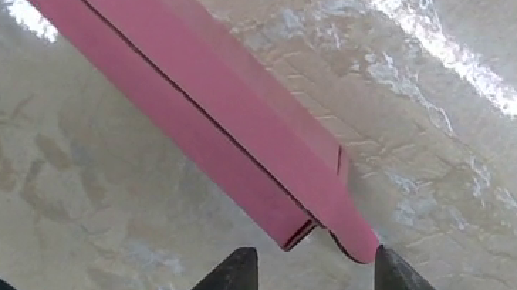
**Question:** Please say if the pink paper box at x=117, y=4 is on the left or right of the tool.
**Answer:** left

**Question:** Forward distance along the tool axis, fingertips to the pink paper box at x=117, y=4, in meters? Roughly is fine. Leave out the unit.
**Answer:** 0.05

